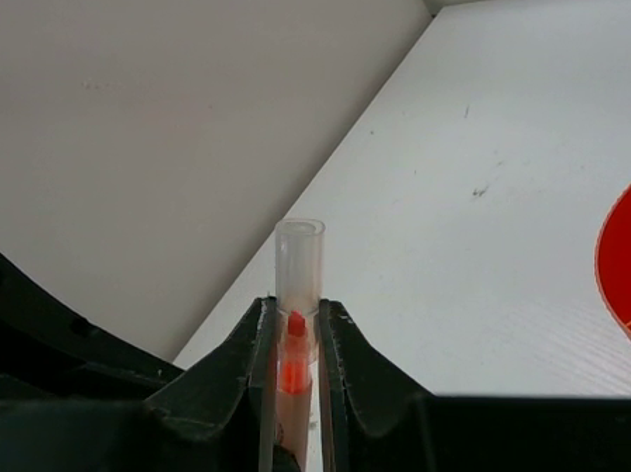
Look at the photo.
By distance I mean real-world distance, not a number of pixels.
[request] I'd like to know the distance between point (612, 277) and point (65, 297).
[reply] Around 585 mm
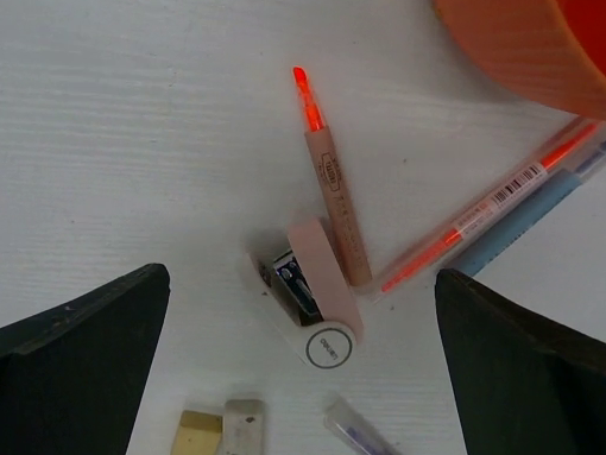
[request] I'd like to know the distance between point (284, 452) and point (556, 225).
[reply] Around 188 mm
